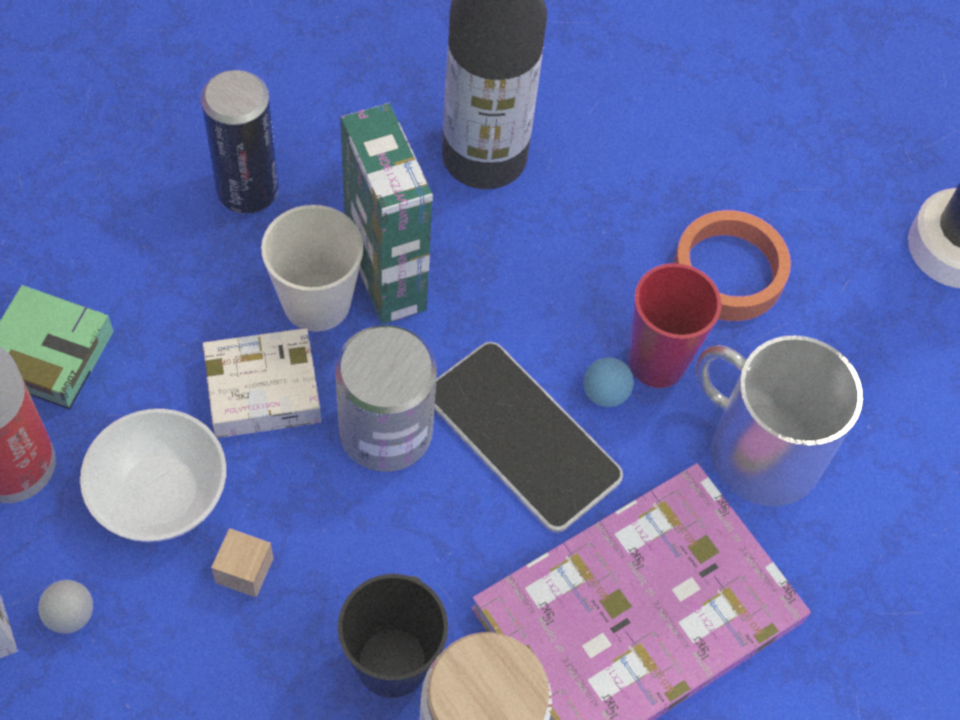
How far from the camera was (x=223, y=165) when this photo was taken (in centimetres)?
123.9

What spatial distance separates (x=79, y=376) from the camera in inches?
47.24

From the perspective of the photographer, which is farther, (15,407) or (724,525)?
(724,525)

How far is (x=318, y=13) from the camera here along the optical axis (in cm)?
140.9

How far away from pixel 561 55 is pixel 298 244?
0.334m

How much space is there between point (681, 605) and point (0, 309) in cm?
59.6

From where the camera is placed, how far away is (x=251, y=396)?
46.80 inches

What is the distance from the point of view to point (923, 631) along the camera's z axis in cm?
115.7

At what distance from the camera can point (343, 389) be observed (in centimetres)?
110.7

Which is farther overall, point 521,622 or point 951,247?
point 951,247

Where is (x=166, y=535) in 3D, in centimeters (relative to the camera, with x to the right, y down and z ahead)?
(-23.1, 12.9, 112.3)

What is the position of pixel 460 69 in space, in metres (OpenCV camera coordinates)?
(-0.015, -0.229, 1.202)

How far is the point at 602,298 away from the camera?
1.281 meters

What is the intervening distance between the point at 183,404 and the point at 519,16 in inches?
15.80

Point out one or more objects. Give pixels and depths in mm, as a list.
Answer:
- mug (789,404): 1227 mm

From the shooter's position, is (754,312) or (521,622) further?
(754,312)

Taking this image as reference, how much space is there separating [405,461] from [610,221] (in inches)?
11.61

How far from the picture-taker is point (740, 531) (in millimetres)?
1162
